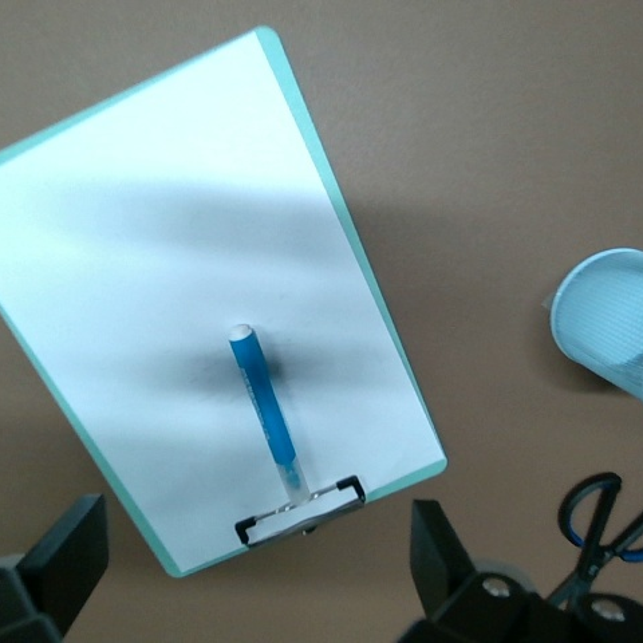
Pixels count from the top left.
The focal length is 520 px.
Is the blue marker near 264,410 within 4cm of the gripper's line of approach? yes
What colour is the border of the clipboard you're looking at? Teal
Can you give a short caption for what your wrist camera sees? Clipboard, marker, cup and scissors from above
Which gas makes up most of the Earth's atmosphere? Nitrogen
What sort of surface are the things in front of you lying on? A plain brown surface
